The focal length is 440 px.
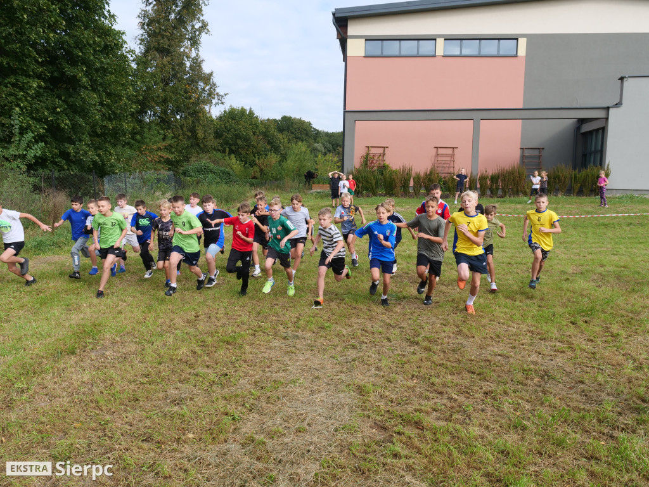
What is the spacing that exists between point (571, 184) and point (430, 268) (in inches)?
726

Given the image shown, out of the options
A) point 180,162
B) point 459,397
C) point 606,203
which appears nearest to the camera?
point 459,397

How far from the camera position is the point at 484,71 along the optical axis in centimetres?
2661

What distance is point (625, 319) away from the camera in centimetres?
632

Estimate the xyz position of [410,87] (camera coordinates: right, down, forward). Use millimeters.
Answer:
(5262, -9534, 26984)

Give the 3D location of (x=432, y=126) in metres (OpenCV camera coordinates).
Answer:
(6.63, -7.18, 27.03)

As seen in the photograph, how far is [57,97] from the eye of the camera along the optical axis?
1947 centimetres

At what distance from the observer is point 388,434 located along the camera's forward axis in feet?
12.3

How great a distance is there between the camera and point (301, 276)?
30.3 feet

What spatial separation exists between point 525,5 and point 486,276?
2431 cm

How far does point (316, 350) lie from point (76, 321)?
367cm

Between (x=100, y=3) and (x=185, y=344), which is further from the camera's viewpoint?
(x=100, y=3)

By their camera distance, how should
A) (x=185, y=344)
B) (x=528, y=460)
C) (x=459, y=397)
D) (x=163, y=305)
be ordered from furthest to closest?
(x=163, y=305) → (x=185, y=344) → (x=459, y=397) → (x=528, y=460)

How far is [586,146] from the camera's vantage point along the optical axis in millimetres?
25312

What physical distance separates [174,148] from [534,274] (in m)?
34.0

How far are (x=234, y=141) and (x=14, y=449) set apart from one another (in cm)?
5758

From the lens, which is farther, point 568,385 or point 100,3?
point 100,3

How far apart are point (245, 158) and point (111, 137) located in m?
34.4

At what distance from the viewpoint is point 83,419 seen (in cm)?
399

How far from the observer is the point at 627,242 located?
12.4 meters

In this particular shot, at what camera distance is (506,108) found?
23.2m

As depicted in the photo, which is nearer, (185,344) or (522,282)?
(185,344)

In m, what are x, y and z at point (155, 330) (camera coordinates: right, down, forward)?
(-2.35, 1.20, 6.13)
